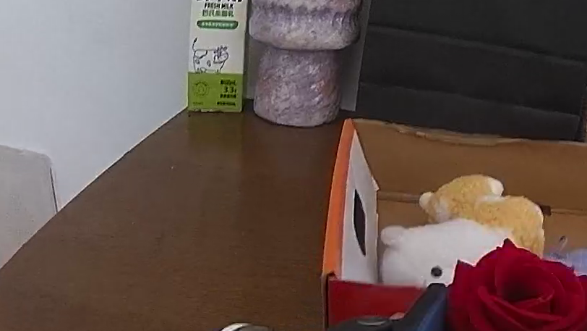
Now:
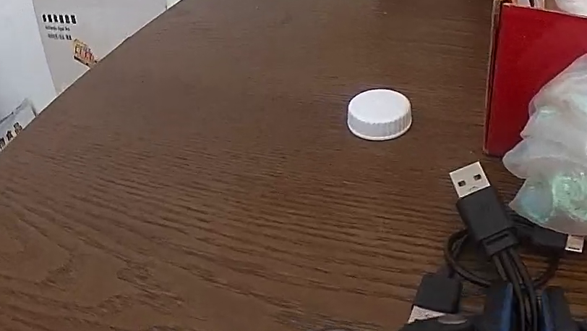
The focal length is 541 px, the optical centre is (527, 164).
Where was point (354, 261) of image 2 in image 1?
out of view
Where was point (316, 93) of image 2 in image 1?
[189, 321]
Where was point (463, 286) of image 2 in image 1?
out of view
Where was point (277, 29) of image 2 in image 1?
[152, 249]
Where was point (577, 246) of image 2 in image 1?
out of view
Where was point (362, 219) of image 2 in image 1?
out of view
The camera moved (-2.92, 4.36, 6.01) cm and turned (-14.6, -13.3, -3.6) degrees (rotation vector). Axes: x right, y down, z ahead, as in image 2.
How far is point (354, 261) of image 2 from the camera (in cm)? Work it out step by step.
In image 1: out of view, so can't triangulate
Depth ~ 18.1 cm
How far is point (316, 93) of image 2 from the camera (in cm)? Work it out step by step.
In image 1: (189, 321)
Lens distortion: too large to triangulate
Depth ~ 26.0 cm
